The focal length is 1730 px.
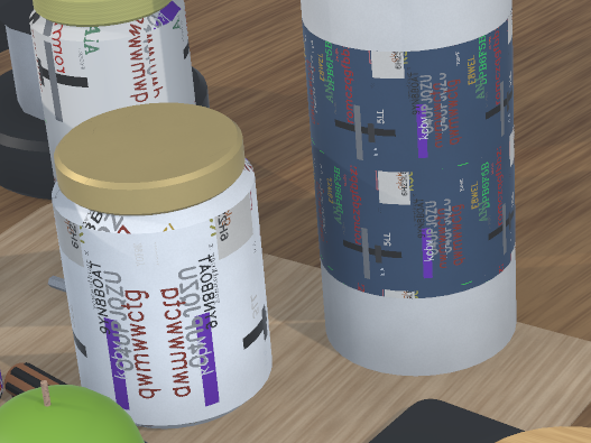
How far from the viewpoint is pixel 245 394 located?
741 millimetres

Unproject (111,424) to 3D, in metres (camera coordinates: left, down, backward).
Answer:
(0.069, 0.076, -0.649)

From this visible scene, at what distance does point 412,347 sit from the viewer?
2.472 ft

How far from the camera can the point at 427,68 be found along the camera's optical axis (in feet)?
2.26

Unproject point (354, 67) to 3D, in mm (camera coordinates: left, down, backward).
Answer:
(-24, -62, -696)

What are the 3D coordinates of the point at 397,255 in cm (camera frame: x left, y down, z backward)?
(-4.3, 1.4, -73.2)

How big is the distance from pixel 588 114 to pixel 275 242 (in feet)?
0.71

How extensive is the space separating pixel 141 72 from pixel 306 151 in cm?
18.5

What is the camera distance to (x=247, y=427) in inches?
28.97

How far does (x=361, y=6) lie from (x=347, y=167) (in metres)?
0.07

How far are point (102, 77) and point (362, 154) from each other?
0.481ft

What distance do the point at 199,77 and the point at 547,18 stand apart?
257 mm

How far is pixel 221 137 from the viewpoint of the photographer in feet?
2.34

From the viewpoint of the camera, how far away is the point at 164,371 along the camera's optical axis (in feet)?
2.36

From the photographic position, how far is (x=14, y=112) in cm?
95.1

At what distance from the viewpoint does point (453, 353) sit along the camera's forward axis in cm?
75.7

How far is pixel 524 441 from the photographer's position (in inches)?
21.93
